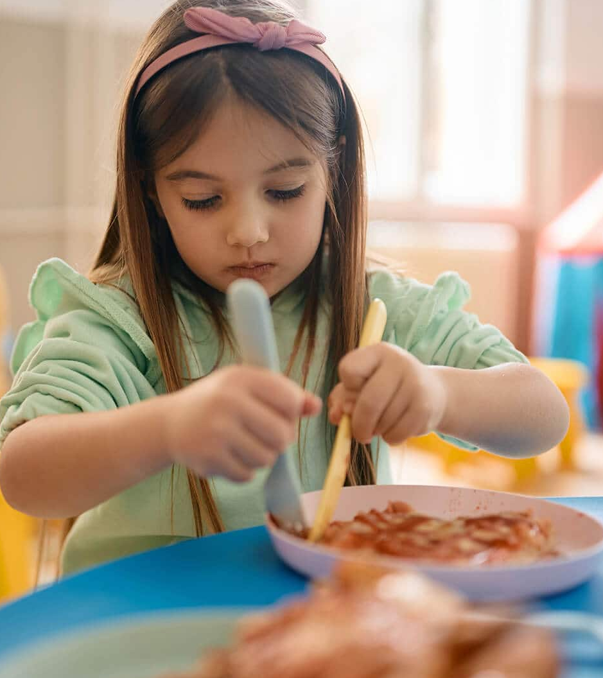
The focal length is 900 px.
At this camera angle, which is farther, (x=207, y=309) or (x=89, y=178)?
(x=89, y=178)

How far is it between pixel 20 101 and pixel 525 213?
2402 mm

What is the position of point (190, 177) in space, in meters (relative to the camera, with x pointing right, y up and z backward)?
(-0.10, 0.15, -0.83)

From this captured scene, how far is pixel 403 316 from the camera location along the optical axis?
97cm

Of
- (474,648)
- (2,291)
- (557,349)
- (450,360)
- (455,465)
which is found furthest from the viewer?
(557,349)

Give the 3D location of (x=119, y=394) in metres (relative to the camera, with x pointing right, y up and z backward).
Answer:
(-0.16, -0.05, -0.81)

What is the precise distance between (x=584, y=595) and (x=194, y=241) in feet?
1.65

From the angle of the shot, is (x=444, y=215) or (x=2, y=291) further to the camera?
(x=444, y=215)

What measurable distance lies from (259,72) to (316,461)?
0.40m

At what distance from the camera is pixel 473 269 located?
404cm

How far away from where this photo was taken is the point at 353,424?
0.62 meters

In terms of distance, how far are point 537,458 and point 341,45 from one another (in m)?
1.97

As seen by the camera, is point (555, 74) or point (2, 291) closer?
point (2, 291)

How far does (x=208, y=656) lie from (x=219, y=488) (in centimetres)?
58

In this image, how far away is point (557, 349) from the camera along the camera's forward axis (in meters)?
3.47

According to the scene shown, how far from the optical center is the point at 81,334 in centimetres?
84

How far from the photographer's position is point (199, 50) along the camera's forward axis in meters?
0.87

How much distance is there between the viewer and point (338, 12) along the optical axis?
3731mm

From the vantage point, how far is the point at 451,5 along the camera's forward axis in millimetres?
4067

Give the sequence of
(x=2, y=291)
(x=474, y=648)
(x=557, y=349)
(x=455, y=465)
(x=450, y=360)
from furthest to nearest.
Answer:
(x=557, y=349) → (x=455, y=465) → (x=2, y=291) → (x=450, y=360) → (x=474, y=648)

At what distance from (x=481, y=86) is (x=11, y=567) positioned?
3262 millimetres

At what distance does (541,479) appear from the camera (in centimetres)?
262

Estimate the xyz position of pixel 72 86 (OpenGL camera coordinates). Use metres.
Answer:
(-0.73, 0.81, -2.91)
